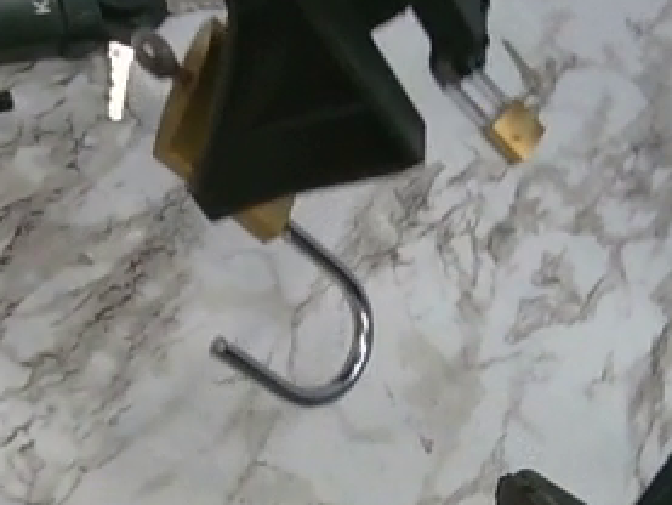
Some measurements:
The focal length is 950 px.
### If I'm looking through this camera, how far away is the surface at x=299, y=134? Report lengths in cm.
Approximately 28 centimeters

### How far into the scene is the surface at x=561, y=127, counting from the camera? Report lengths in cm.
Approximately 58 centimeters

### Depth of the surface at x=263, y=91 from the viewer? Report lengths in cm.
Approximately 27 centimeters

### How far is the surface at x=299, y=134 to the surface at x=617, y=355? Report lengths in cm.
Approximately 32 centimeters

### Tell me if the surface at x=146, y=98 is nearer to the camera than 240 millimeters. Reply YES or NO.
NO

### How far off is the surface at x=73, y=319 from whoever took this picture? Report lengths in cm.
Approximately 39 centimeters

